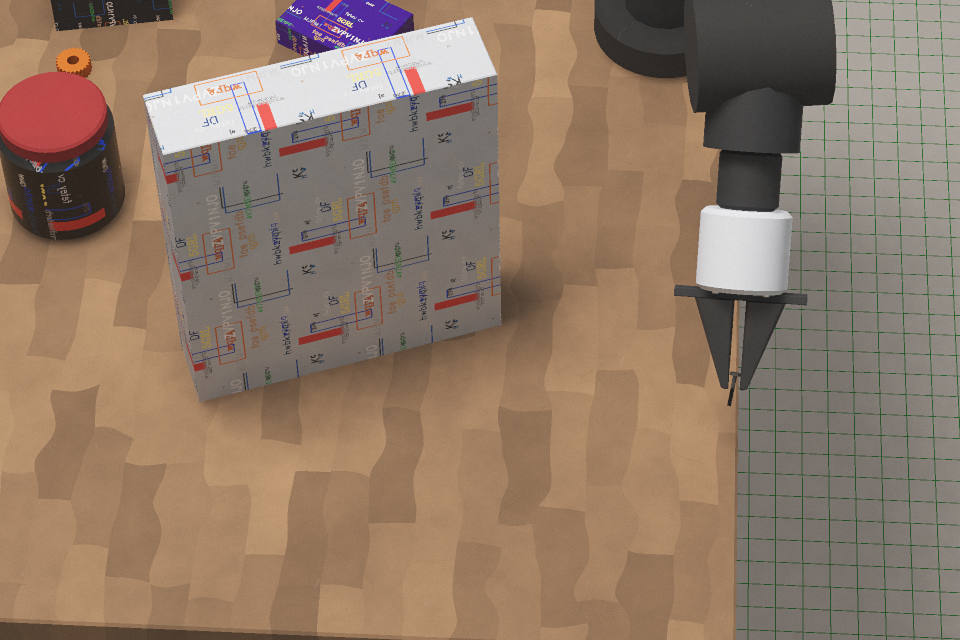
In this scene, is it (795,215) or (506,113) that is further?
(795,215)

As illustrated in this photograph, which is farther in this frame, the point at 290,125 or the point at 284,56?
the point at 284,56

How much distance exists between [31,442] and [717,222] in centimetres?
52.0

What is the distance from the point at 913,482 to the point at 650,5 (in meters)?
0.969

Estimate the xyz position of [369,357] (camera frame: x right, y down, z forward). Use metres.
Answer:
(-0.081, 0.027, 2.184)

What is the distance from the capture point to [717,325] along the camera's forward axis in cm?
203.7

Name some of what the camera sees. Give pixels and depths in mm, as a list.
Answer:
- gear (74, 62): 2371 mm

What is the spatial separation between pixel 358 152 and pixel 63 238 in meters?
0.340

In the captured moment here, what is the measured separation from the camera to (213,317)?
2.095 metres

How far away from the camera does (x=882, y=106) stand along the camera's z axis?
3.468 meters

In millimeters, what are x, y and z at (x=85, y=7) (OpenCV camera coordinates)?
(-313, -248, 2379)

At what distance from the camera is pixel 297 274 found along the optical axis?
2.087 m

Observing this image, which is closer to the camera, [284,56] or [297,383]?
[297,383]

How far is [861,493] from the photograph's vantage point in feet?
10.270

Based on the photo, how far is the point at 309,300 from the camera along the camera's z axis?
211.3cm

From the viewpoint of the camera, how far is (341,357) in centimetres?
217.4

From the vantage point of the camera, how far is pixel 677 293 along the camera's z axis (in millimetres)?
2039

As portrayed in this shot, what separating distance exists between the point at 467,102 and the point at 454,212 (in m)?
0.110
